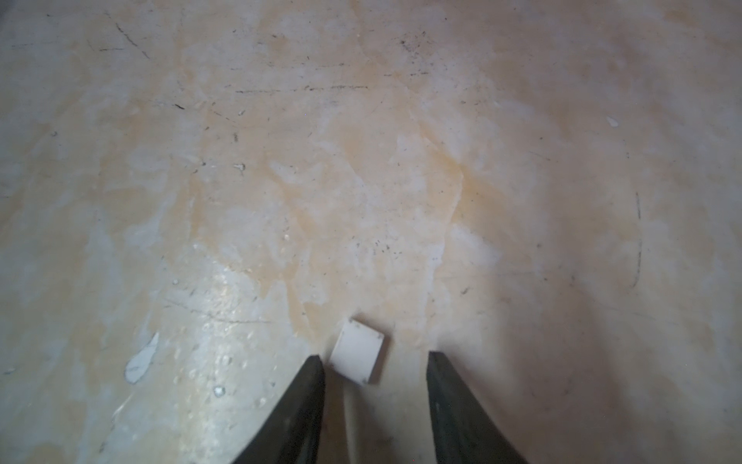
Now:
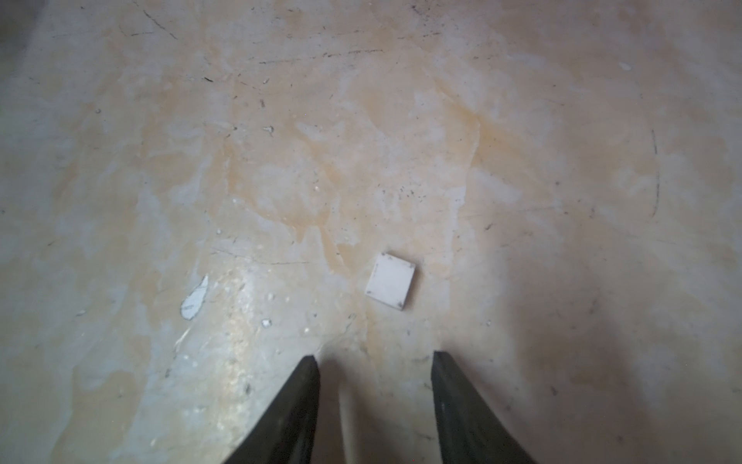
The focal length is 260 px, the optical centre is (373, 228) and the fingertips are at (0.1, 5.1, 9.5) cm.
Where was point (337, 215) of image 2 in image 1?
[306, 269]
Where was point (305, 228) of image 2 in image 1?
[270, 282]
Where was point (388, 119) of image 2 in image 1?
[367, 164]
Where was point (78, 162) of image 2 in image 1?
[24, 192]
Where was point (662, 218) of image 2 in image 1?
[642, 290]
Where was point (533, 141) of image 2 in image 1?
[516, 198]
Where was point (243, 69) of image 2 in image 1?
[218, 97]
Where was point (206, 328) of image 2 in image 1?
[151, 395]
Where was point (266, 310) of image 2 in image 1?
[219, 376]
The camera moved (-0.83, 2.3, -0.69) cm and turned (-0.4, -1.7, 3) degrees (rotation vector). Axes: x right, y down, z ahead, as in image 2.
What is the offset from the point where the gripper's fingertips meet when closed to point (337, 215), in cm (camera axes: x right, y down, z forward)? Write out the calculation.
Match in image 1: (306, 269)
Lens distortion: small
With the camera's turn undone = (306, 269) rotated by (0.4, 1.7, -3) degrees = (316, 270)
Parallax in y = 270 - 215 = 55 px
Pixels from centre = 270 - 228 = 42 px
Depth = (focal length * move down - pixels from centre * move ahead) / parallax = (260 * 2.3 - 42 * (-0.69)) / 55 = (598 - (-28.98)) / 55 = 626.98 / 55 = 11.4 cm
Right of the camera = (x - centre x) * depth / focal length = (337 - 373) * 11.4 / 260 = -1.6 cm
Down from the camera = (y - centre y) * depth / focal length = (215 - 228) * 11.4 / 260 = -0.6 cm
From the fingertips = (right, down, depth) - fingertips = (-1.6, -0.6, 11.4) - (0.1, 5.1, 9.5) = (-1.7, -5.7, 1.9) cm
Between the fingers? no
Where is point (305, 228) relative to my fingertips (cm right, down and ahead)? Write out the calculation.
Match in image 1: (270, 282)
Lens distortion: small
With the camera's turn undone = (270, 282) rotated by (0.4, 1.7, -3) degrees = (282, 285)
Parallax in y = 285 - 228 = 57 px
Pixels from centre = 285 - 228 = 57 px
Depth = (focal length * move down - pixels from centre * move ahead) / parallax = (260 * 2.3 - 57 * (-0.69)) / 57 = (598 - (-39.33)) / 57 = 637.33 / 57 = 11.2 cm
Right of the camera = (x - centre x) * depth / focal length = (305 - 373) * 11.2 / 260 = -2.9 cm
Down from the camera = (y - centre y) * depth / focal length = (228 - 228) * 11.2 / 260 = 0.0 cm
From the fingertips = (right, down, depth) - fingertips = (-2.9, 0.0, 11.2) - (0.1, 5.1, 9.5) = (-3.0, -5.1, 1.7) cm
Between the fingers? no
